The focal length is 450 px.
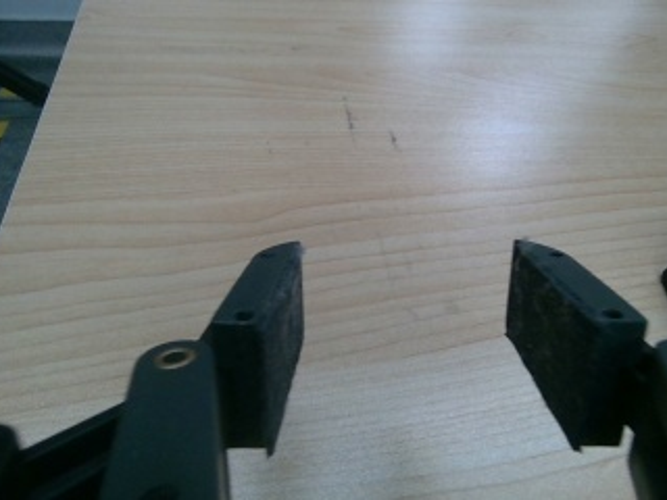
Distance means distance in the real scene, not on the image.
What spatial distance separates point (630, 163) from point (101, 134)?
10.73 inches

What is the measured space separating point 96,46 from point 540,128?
0.26 m

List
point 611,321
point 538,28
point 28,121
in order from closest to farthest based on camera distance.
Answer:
point 611,321 < point 538,28 < point 28,121

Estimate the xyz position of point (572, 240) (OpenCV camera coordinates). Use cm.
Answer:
(10.8, -0.4, 19.7)

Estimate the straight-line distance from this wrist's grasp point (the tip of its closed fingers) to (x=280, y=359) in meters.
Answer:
0.04

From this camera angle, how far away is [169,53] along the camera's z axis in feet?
0.88

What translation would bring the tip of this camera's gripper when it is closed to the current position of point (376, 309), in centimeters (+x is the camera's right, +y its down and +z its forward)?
(-0.1, 1.5, 5.6)

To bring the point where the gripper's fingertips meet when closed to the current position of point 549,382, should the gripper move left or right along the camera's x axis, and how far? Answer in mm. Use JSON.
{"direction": "right", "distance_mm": 24}

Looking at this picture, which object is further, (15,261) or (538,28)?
(538,28)

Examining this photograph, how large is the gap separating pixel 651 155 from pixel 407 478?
8.94 inches

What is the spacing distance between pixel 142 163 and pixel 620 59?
32.5 centimetres

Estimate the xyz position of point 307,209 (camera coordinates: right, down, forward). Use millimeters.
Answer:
(-11, -18, 199)

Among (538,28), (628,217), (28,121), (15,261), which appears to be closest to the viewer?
(15,261)

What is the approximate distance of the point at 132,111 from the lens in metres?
0.23

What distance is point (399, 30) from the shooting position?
0.31 metres

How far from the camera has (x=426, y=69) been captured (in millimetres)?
279

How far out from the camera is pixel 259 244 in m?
0.18

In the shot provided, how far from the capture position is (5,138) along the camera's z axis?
108.2 cm

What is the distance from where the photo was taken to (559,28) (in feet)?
1.09

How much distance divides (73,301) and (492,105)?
9.17 inches

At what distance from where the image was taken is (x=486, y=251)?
0.626 feet

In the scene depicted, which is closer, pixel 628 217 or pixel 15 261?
pixel 15 261

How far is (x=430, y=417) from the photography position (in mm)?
145

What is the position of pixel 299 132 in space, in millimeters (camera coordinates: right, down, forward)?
(-17, -60, 232)

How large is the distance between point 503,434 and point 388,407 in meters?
0.04

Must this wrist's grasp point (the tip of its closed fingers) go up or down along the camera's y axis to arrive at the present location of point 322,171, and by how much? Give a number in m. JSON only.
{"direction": "up", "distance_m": 0.044}

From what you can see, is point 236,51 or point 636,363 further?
point 236,51
